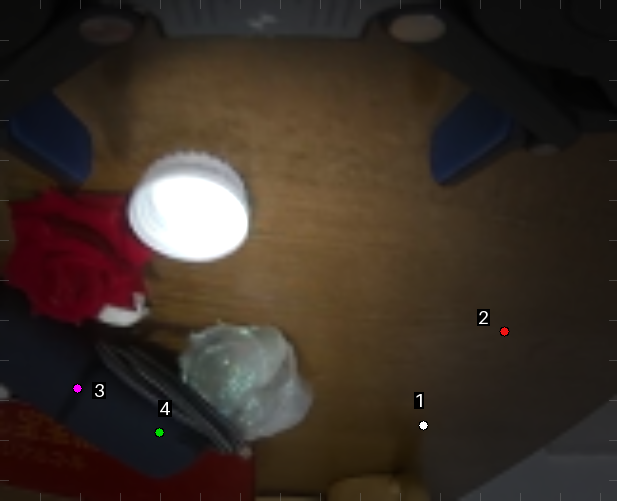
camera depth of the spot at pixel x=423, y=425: 36.3 centimetres.
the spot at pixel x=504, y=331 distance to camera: 26.6 centimetres.
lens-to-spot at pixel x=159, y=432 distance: 23.5 centimetres.
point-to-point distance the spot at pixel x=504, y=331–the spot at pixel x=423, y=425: 12.9 centimetres.
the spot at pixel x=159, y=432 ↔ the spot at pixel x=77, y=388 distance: 4.4 centimetres.
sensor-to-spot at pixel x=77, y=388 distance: 22.5 centimetres.
